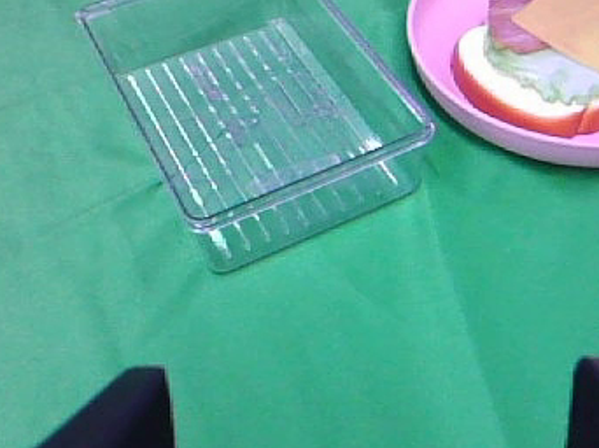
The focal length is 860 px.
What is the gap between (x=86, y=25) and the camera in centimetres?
51.1

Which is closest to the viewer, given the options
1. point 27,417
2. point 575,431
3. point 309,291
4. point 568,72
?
point 575,431

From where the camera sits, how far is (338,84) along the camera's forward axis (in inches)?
20.57

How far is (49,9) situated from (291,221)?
266mm

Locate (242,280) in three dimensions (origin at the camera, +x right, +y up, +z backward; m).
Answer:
(-0.028, -0.029, -0.439)

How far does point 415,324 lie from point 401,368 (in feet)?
0.081

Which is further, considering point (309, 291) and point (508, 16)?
point (508, 16)

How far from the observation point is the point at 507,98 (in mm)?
477

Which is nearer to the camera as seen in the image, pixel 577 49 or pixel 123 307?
pixel 123 307

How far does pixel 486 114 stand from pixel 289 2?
0.499ft

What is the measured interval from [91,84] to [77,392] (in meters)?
0.212

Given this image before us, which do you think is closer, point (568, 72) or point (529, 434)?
point (529, 434)

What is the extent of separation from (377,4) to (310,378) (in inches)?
11.05

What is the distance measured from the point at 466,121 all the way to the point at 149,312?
0.199m

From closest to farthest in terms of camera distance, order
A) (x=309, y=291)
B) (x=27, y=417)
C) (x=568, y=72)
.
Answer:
(x=27, y=417)
(x=309, y=291)
(x=568, y=72)

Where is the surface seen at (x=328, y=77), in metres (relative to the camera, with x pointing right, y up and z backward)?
(0.018, 0.090, -0.529)

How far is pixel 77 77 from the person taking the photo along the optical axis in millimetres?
547

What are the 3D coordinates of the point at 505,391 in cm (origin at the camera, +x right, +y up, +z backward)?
(9.3, -7.6, -38.8)

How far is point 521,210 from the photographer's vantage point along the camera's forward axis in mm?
452

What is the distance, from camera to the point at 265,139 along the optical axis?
0.501 metres

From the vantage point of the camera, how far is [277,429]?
0.387 metres

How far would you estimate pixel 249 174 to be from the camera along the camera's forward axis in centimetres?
48.5

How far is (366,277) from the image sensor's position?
0.434m
